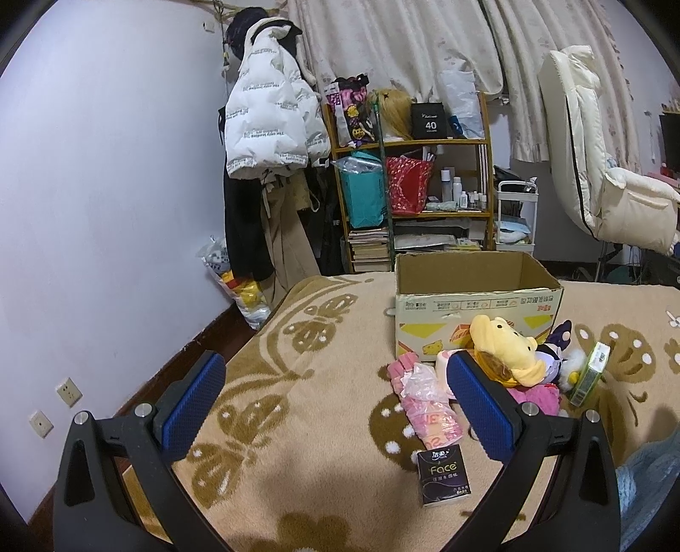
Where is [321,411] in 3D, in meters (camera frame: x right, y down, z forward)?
(-0.019, 0.173, 0.306)

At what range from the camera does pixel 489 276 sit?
1.349 ft

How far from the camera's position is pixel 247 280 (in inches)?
45.03

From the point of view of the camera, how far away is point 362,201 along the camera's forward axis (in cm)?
108.1

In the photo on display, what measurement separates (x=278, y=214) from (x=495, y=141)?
1.166 metres

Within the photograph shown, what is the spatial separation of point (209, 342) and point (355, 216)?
926 millimetres

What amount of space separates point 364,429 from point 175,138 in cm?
129.8

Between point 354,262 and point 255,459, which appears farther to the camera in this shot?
point 354,262

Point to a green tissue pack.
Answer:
(591, 374)

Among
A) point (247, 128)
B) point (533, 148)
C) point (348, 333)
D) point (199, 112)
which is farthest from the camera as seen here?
point (199, 112)

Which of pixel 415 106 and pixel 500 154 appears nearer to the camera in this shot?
pixel 415 106

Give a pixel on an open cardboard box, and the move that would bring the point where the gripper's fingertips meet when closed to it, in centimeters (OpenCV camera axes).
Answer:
(475, 303), offset (17.1, -0.2, 15.8)

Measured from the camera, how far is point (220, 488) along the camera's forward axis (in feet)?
0.669

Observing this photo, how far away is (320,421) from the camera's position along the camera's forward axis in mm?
292

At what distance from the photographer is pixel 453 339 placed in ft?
1.051

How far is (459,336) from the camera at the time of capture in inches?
12.43

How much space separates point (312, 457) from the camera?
0.807ft

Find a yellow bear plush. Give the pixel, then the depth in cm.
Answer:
[505,347], 23.8 cm

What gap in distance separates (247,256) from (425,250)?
0.793m

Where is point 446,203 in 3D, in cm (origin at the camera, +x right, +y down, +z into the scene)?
(49.4, -33.2, 107.8)
